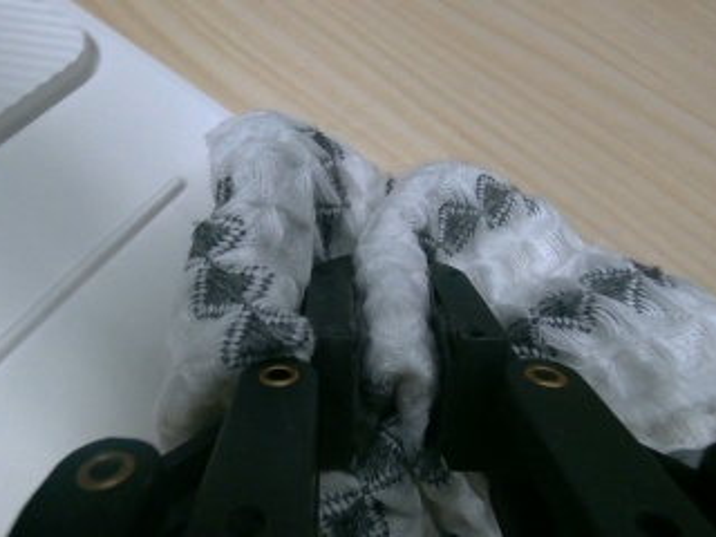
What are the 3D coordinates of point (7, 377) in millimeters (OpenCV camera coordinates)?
(-77, 24, 104)

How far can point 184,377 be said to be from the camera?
72mm

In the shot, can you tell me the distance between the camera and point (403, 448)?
8.1 cm

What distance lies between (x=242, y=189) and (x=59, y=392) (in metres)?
0.06

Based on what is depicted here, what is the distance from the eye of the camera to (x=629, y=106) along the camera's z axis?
168 millimetres

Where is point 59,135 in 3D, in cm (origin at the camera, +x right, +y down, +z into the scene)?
(-8.1, -3.6, 12.8)

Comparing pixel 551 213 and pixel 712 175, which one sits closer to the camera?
pixel 551 213

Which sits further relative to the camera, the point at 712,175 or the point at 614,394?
the point at 712,175

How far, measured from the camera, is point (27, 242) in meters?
0.12

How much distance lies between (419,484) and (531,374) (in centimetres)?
2.8

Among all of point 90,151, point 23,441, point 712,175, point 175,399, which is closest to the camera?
point 175,399

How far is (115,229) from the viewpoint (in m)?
0.12

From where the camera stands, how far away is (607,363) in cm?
8.8

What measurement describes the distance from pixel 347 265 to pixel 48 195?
84 millimetres

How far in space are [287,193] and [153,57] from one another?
90 mm

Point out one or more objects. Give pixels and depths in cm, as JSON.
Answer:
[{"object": "cloth", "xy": [493, 256], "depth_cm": 10.2}]

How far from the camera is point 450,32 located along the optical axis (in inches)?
6.69

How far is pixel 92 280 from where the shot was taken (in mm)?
115
